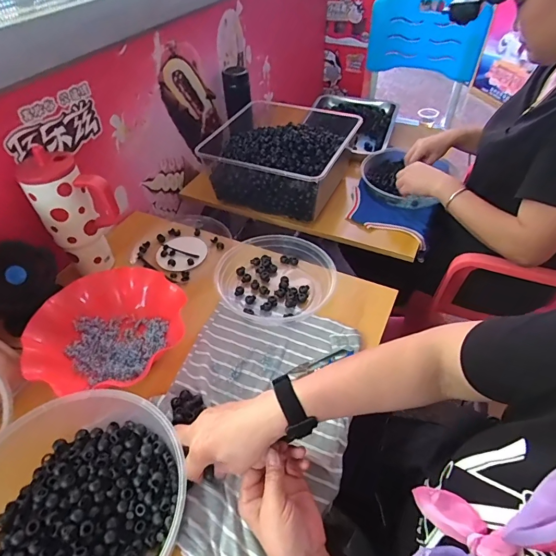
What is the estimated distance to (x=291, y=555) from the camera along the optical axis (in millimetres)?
374

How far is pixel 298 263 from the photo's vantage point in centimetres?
73.0

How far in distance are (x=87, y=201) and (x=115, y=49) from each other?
29.4cm

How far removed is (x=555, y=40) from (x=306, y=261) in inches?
26.21

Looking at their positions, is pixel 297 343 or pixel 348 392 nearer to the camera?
pixel 348 392

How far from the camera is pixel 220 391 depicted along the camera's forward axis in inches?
21.55

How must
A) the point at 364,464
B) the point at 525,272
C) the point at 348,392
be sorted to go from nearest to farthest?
1. the point at 348,392
2. the point at 364,464
3. the point at 525,272

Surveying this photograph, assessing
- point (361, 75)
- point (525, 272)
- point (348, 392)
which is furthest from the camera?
point (361, 75)

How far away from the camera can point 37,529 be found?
40.0cm

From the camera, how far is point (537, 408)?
287 mm

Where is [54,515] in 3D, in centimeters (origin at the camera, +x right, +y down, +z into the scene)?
(-23.9, 25.3, 40.9)

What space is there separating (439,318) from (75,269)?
886mm

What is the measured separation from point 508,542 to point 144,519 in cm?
36.2

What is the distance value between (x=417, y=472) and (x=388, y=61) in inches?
56.22

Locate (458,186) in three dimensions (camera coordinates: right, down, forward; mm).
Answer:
(358, -181, 759)

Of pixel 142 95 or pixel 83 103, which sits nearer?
pixel 83 103

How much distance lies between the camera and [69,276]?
70.8 centimetres

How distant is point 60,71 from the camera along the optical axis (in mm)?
621

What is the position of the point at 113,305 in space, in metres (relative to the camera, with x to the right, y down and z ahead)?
(-0.277, 0.046, 0.644)

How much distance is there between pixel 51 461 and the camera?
17.41 inches

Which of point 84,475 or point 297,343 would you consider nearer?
point 84,475

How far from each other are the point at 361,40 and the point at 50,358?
5.391ft

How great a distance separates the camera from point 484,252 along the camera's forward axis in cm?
81.7
